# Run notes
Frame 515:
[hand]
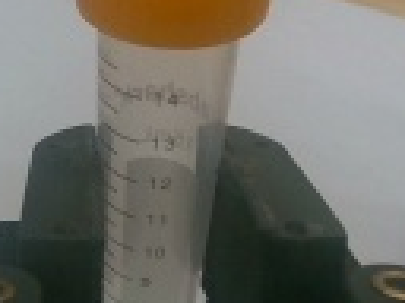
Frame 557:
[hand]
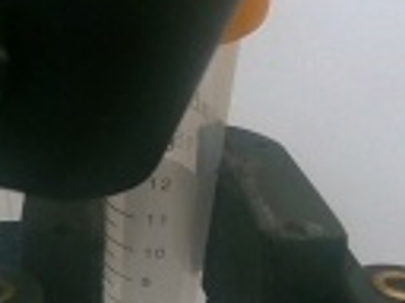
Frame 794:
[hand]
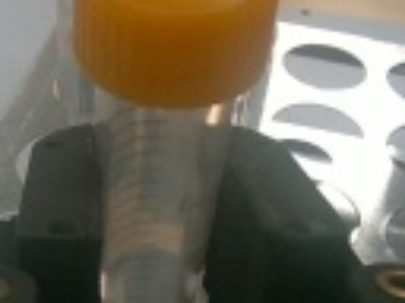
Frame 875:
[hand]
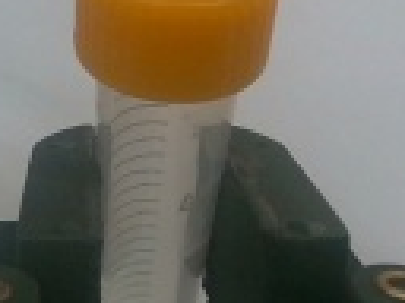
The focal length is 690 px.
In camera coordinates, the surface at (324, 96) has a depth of 30.1 cm.
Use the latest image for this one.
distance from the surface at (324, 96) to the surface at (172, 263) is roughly 22.6 cm
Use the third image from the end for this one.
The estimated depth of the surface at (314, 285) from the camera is 7.9 cm.
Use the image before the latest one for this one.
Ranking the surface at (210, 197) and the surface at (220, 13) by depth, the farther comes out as the surface at (210, 197).
